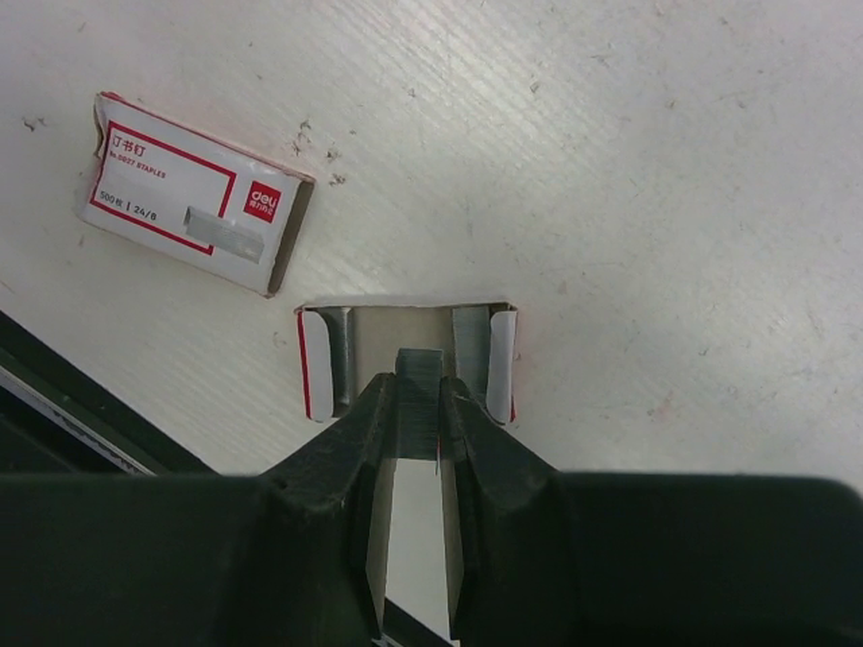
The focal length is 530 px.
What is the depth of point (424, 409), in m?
0.14
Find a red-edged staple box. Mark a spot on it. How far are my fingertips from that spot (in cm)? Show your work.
Where the fingertips would meet: at (418, 388), depth ≈ 14.9 cm
Red-edged staple box: at (175, 189), depth ≈ 15.9 cm
Forward = object depth - fingertip depth = 15.9 - 14.9 = 1.0 cm
Right of the fingertips ≈ -7.4 cm
Down from the fingertips ≈ -5.9 cm
Straight-line distance = √(forward² + right² + down²) = √(1.0² + (-7.4)² + (-5.9)²) = 9.5 cm
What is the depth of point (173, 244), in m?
0.16
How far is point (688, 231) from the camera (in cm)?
16.2
